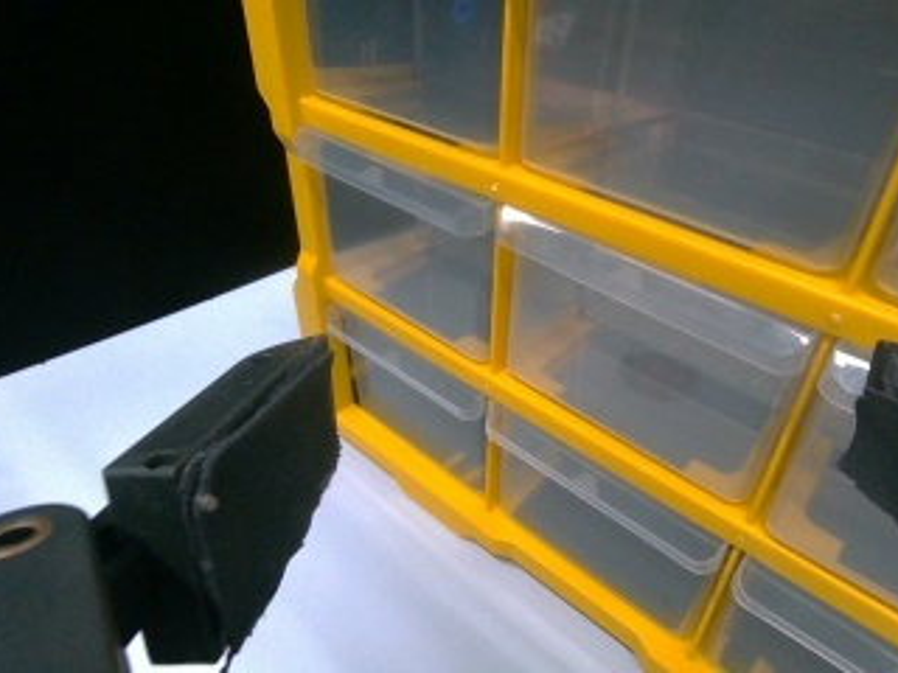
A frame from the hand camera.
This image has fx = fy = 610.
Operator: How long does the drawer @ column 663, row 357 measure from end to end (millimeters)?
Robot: 111 mm
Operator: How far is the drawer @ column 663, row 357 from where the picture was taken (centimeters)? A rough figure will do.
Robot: 21 cm
